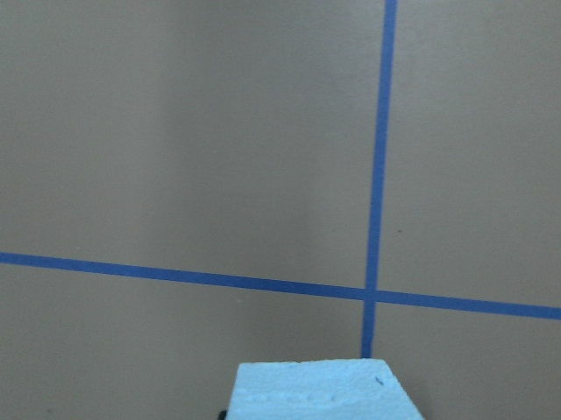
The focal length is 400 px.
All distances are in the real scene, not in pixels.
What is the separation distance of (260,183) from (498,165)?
20.0cm

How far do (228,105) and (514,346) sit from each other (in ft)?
1.038

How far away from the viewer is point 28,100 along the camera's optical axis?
0.374 metres

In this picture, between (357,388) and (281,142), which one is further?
(281,142)

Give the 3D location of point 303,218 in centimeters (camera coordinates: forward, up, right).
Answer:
(35.1, -0.8, 2.0)

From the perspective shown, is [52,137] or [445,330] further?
[52,137]

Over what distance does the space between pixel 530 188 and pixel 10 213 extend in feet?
1.507

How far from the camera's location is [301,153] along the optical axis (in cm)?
35.1

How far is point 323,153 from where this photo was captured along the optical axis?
1.146 feet

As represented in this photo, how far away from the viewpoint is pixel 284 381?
5.87 inches

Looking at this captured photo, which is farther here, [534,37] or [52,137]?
[52,137]

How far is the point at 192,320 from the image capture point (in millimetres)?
358

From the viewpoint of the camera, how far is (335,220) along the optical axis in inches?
13.70

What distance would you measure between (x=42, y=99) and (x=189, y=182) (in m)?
0.160

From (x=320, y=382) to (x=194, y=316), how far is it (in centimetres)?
23.1

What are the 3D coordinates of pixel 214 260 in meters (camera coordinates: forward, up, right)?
(0.357, -0.046, -0.059)

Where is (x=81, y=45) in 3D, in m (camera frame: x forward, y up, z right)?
(0.369, 0.150, -0.182)

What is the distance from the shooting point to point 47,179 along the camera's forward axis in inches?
14.61

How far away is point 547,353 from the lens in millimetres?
331

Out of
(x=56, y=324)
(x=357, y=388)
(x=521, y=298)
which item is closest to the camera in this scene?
(x=357, y=388)

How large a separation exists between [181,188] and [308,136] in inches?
4.76

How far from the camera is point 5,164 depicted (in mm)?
375

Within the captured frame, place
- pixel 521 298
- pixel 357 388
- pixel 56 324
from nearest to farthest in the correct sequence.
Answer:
pixel 357 388 < pixel 521 298 < pixel 56 324
